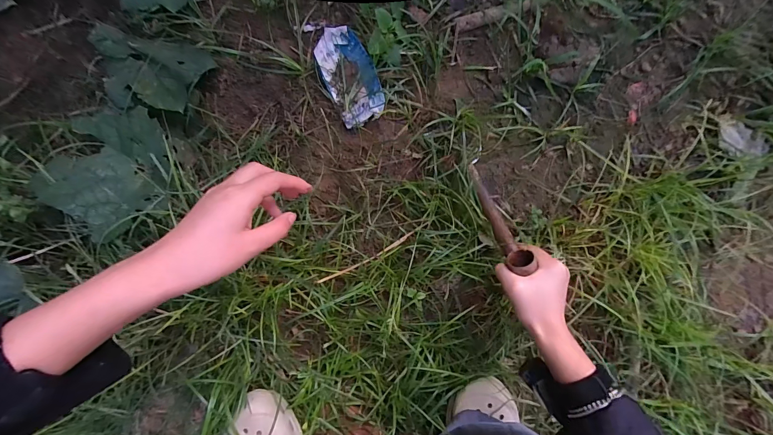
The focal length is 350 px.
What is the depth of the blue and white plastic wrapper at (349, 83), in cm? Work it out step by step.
Edge pixels: (324, 27), (372, 118)
True size: about 15.7 cm
Size in pixels = sqrt((372 - 324)^2 + (118 - 27)^2) = 103 px
Depth = focal length * true size / size in pixels = 350 * 15.7 / 103 = 53.3 cm
